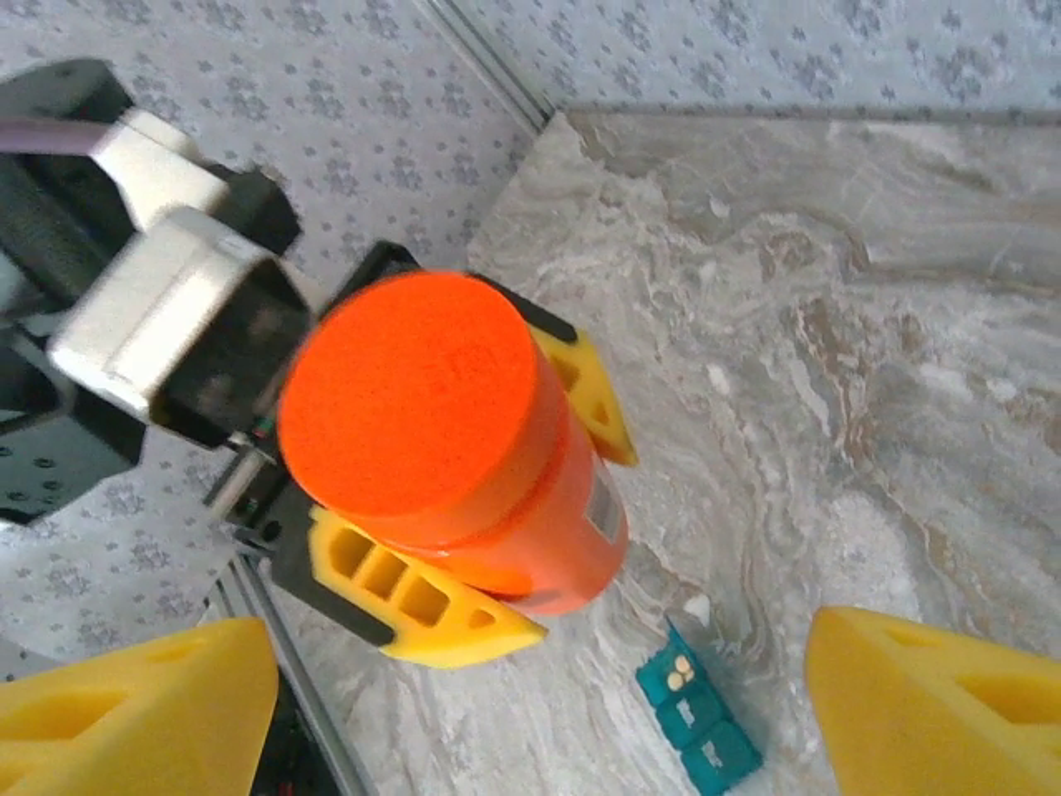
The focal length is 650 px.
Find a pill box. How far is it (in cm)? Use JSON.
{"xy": [697, 723], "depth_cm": 39.2}
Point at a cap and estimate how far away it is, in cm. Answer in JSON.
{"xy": [411, 400], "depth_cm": 11.2}
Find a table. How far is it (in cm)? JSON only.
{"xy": [862, 332], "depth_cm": 46.2}
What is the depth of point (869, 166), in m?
0.52
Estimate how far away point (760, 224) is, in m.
0.56
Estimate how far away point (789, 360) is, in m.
0.49
